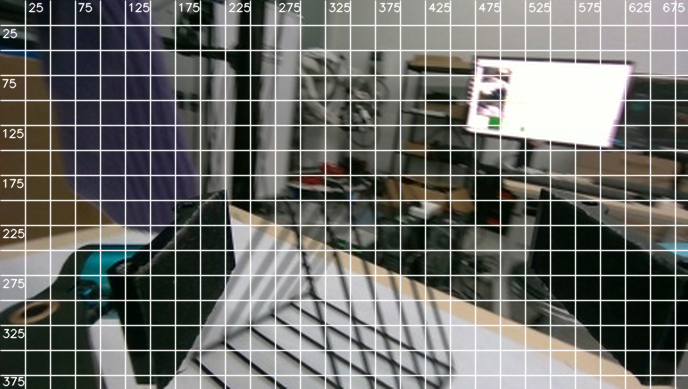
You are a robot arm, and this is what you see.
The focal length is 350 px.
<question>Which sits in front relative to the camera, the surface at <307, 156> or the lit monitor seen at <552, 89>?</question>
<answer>The lit monitor seen at <552, 89>.</answer>
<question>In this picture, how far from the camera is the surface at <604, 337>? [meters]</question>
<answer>0.08 metres.</answer>
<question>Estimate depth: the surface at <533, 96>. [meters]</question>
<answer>1.54 metres.</answer>
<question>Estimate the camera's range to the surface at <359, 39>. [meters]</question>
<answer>3.50 metres.</answer>
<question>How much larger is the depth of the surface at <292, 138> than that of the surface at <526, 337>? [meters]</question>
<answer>2.78 metres.</answer>
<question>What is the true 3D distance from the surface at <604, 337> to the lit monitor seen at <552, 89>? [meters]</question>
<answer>1.73 metres.</answer>
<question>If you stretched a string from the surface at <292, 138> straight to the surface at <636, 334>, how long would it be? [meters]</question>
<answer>3.24 metres.</answer>
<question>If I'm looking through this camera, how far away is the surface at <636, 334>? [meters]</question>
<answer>0.07 metres.</answer>
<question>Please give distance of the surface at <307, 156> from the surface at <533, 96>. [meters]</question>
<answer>2.07 metres.</answer>
